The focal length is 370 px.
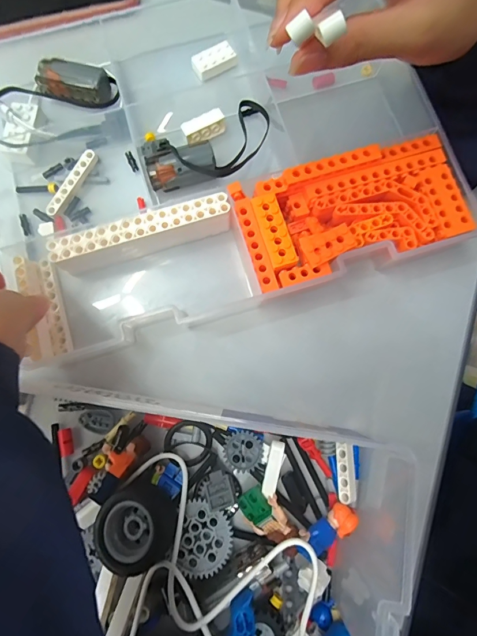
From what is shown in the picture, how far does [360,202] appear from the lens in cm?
24.3

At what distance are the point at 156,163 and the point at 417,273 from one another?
20.1cm

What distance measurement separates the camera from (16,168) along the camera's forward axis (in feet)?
0.88

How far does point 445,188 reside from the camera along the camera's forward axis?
24.5cm

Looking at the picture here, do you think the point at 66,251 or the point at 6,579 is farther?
the point at 66,251

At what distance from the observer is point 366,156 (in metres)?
0.24

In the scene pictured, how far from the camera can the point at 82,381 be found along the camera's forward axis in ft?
0.82

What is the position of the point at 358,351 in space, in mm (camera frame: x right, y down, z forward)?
(82, 22, 257)

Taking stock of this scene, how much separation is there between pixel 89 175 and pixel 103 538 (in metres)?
0.24

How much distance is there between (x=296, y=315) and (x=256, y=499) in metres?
0.12

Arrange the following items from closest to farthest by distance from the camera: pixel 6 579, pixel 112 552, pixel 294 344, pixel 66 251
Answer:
1. pixel 6 579
2. pixel 112 552
3. pixel 66 251
4. pixel 294 344

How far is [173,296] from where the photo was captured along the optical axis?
26.4cm

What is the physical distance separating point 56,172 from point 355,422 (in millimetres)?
276

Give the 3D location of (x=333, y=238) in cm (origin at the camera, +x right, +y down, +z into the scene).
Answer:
(5.9, -5.0, 23.1)

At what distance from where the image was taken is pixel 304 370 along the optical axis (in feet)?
0.84

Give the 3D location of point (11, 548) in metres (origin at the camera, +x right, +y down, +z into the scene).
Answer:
(-0.063, 0.064, 0.107)

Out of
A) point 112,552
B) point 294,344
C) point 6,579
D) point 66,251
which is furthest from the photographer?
point 294,344

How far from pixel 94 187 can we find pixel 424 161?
23.4 cm

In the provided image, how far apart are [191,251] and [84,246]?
2.90 inches

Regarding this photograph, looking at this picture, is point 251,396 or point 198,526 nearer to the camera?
point 198,526

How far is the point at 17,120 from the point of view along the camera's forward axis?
0.26 meters

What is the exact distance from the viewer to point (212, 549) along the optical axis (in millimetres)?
221
